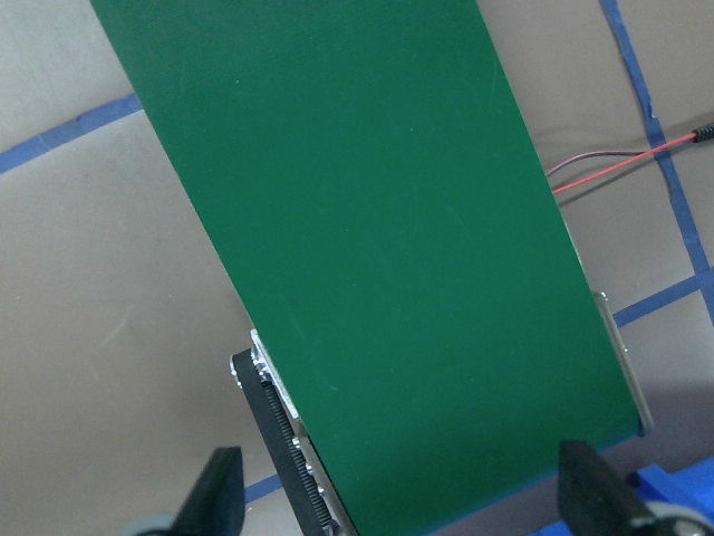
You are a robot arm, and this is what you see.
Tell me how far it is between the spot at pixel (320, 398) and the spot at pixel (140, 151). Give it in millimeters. roughly 171 millimeters
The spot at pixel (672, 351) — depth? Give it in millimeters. roughly 328 millimeters
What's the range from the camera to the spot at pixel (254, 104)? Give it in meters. roughly 0.221 meters
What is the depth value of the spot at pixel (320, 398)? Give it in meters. roughly 0.242 meters
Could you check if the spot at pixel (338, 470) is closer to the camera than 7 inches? no
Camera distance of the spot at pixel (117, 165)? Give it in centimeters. roughly 29.0 centimeters
